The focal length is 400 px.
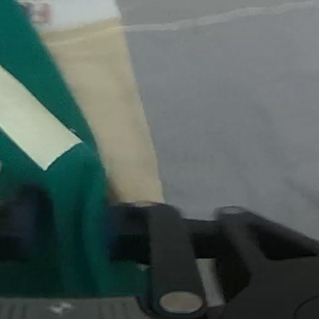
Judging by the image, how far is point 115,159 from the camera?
193 millimetres

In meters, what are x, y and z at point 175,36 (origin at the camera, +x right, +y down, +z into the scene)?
(0.010, -0.071, 0.232)

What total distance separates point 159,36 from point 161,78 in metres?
0.031

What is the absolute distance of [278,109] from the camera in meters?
0.213

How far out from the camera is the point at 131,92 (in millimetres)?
209

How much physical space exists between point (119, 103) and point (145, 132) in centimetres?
2.1

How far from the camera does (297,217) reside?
18.8 cm

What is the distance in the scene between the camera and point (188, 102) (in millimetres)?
210

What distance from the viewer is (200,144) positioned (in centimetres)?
20.0

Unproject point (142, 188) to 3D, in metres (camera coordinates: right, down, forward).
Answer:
(-0.008, 0.013, 0.188)

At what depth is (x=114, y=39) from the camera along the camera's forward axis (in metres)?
0.223

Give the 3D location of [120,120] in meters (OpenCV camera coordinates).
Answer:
(-0.019, -0.019, 0.201)

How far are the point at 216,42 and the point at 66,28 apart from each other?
0.293 feet

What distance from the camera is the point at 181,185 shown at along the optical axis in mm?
190

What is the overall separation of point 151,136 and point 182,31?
0.075 m

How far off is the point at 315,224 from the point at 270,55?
10.5 cm

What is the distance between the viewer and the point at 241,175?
0.641 feet
